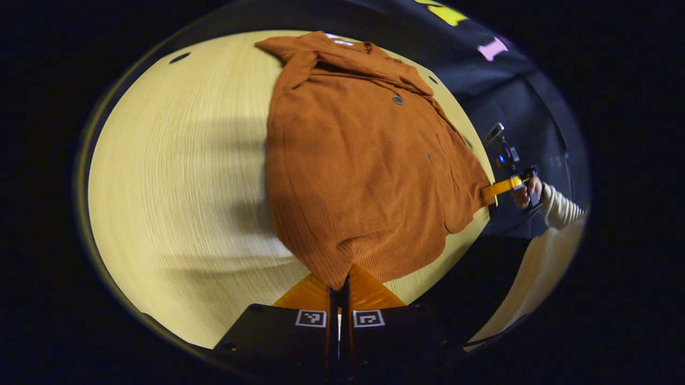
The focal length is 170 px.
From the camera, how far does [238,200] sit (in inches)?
5.43

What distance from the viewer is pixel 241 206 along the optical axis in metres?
0.14

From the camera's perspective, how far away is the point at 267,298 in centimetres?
13.0

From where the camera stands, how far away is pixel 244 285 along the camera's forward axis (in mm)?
124

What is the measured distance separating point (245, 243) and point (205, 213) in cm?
5.1

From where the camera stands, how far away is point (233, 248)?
128mm

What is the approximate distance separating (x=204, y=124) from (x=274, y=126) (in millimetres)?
85

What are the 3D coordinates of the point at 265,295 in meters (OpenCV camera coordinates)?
(-0.075, 0.113, 0.130)

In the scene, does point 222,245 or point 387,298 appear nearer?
point 387,298

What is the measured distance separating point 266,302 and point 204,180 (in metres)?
0.15

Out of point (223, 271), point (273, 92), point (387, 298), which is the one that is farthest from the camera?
point (273, 92)

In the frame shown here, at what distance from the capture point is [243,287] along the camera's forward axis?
0.404 ft

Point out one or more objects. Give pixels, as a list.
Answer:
- tabletop (176,176)
- garment (363,166)
- collar (343,54)

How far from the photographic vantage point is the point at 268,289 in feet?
0.44

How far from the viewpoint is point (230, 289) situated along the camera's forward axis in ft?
0.38

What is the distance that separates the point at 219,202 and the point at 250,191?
34mm

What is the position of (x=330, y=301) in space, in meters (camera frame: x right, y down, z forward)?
(-0.006, 0.068, 0.080)

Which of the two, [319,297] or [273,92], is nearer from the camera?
[319,297]
